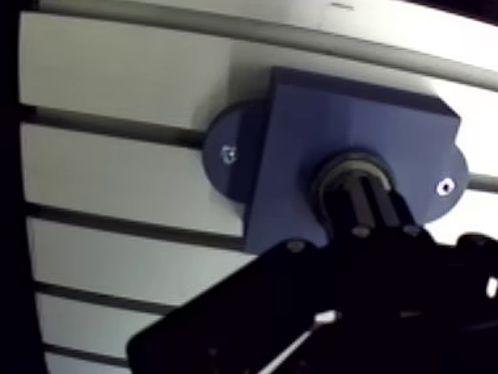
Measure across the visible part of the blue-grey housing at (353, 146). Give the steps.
Physical size ≈ 10.5 cm
Opposite edges: (205, 171), (458, 129)
Size in pixels = √((458 - 205)² + (171 - 129)²) = 256 px
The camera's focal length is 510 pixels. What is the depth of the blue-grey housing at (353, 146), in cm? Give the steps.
Depth = focal length × physical size / size in pixels = 510 × 10.5 / 256 = 20.9 cm
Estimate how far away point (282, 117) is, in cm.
18.4
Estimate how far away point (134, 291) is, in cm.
24.6
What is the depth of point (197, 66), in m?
0.200
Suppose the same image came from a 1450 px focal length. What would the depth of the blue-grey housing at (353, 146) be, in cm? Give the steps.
Depth = focal length × physical size / size in pixels = 1450 × 10.5 / 256 = 59.5 cm
